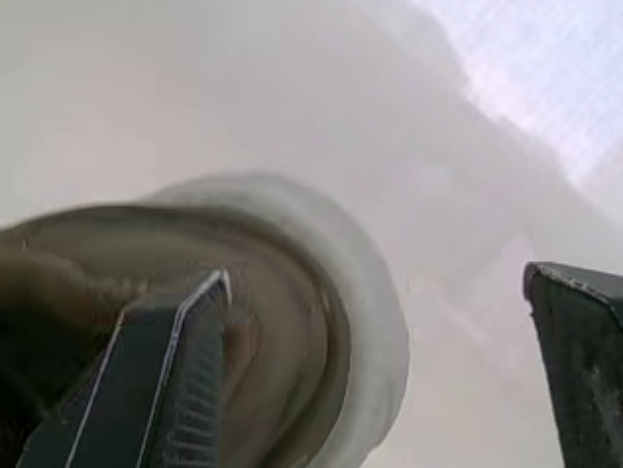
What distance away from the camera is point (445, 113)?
63.6 centimetres

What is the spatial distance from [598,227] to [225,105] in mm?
326

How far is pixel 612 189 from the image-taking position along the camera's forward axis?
636mm

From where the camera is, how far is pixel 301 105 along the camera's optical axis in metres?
0.631

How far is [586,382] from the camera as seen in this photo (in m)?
0.085

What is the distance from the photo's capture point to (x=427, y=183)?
641 millimetres

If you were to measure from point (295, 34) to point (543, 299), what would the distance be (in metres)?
0.552

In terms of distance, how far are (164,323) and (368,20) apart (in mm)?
570

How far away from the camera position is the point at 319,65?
2.054 ft

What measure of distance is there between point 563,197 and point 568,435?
58.2 cm

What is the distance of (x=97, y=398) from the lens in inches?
2.83

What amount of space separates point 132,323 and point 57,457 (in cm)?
1.9

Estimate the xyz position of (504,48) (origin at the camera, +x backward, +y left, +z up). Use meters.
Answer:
(-0.626, -0.155, 0.150)

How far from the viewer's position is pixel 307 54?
625 millimetres

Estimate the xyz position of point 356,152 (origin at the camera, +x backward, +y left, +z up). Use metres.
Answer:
(-0.635, -0.037, 0.067)

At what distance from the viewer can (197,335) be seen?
8.6cm

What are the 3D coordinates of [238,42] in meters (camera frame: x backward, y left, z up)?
(-0.627, 0.060, 0.156)
